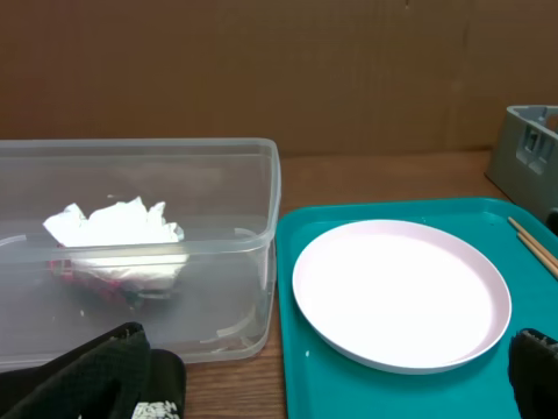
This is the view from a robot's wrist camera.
- What's the lateral misalignment of the teal tray at column 336, row 389 relative to the jaws?
- 4 mm right
- How far does the TCP still need to travel forward to reach the level of the teal tray at column 336, row 389?
- 110 mm
- What's the left-right separation from the fingertips to the white napkin at column 122, row 225?
- 182 mm left
- How far away is the pale plate at column 403, row 297 from the hand's fingertips?
- 254 mm
